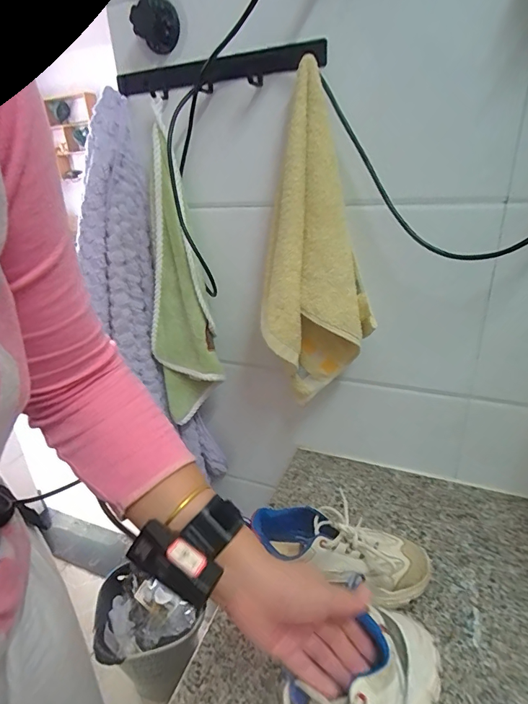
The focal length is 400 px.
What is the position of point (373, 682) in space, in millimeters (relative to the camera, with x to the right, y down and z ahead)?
(87, 264, 323)

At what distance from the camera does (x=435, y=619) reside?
51.1 centimetres

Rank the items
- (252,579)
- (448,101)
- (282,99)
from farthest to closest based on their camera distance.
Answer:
1. (448,101)
2. (282,99)
3. (252,579)

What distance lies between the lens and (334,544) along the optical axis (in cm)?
49.7

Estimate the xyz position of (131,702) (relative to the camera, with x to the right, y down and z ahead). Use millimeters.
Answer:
(-351, 929, 1073)

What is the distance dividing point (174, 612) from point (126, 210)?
948 millimetres

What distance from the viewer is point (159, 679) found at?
103.4 centimetres

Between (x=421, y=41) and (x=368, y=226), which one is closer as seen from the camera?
(x=368, y=226)

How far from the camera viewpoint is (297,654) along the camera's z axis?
14.15 inches

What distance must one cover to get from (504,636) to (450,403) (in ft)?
1.06

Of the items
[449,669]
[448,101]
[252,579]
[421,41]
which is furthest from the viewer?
[421,41]

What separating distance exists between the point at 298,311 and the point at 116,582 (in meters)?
1.00

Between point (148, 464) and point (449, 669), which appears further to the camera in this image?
point (449, 669)

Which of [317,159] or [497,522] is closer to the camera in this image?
[317,159]

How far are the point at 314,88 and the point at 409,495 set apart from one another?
648 millimetres

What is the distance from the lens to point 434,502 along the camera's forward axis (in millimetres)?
687

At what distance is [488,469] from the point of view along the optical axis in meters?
0.71

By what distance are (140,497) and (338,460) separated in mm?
536

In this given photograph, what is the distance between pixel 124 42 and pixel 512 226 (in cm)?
67.5

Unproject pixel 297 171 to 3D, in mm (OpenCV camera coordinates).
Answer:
(45, -240, 537)

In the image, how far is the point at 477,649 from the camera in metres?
0.48

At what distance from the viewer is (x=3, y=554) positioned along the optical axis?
0.36 m

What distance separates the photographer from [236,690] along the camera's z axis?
0.45m
